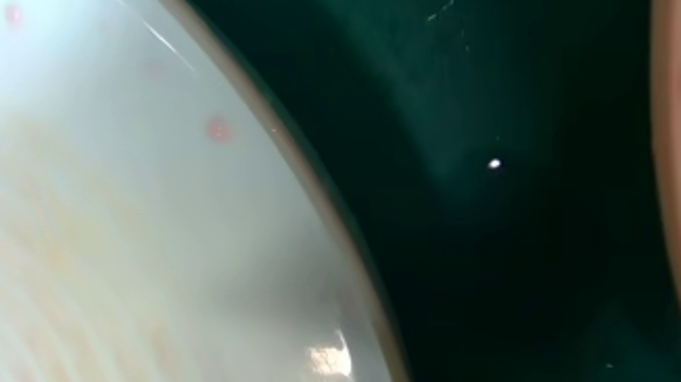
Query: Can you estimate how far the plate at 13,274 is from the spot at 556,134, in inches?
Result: Around 3 inches
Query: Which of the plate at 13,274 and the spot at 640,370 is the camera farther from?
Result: The plate at 13,274
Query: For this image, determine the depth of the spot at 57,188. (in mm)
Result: Around 99 millimeters
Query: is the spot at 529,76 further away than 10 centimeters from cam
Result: Nope
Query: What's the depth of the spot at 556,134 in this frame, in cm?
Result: Around 8 centimeters
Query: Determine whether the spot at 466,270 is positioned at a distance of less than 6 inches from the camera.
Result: Yep
